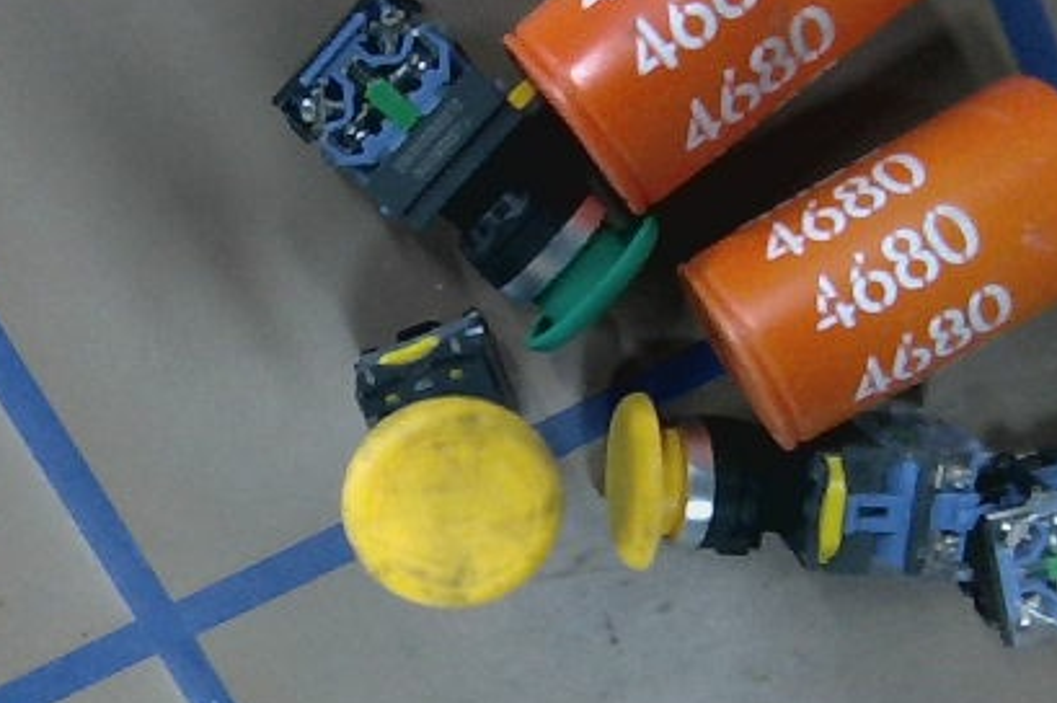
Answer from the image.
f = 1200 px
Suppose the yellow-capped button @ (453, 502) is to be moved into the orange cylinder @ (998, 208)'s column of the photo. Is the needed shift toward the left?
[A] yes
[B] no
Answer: B
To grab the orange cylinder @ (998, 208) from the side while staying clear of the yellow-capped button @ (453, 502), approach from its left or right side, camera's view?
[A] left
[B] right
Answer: B
